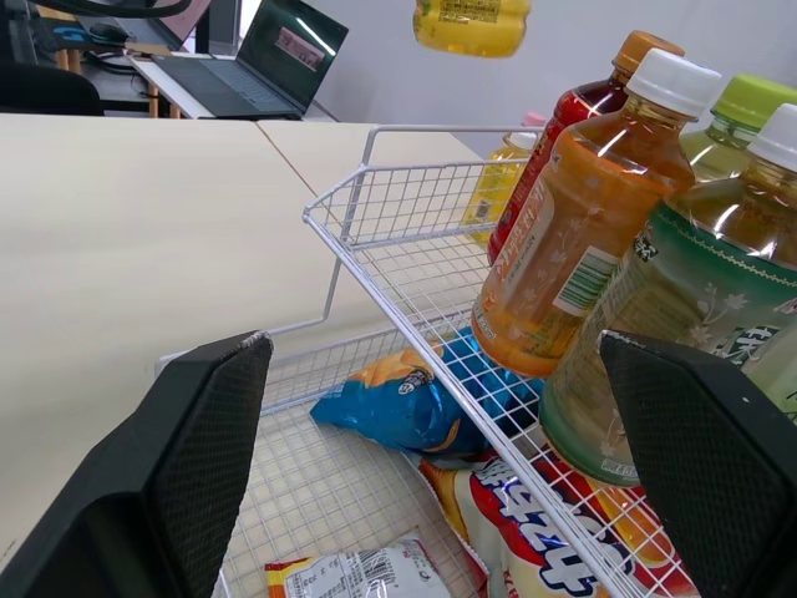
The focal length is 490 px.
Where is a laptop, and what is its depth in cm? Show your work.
Pixel: (272, 80)
Endpoints: (201, 101), (343, 26)
Size in the image = √((343 − 201)² + (101 − 26)²) = 161 px
Physical size ≈ 36.0 cm
Depth = focal length × physical size ÷ size in the image = 490 × 36.0 ÷ 161 = 109.6 cm
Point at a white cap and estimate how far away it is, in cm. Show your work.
Pixel: (670, 81)
Endpoints: (638, 68), (712, 99)
Size in the image = √((712 − 638)² + (99 − 68)²) = 80 px
Physical size ≈ 2.9 cm
Depth = focal length × physical size ÷ size in the image = 490 × 2.9 ÷ 80 = 17.8 cm
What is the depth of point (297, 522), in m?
0.301
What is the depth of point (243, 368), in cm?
8.5
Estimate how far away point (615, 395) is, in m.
0.100
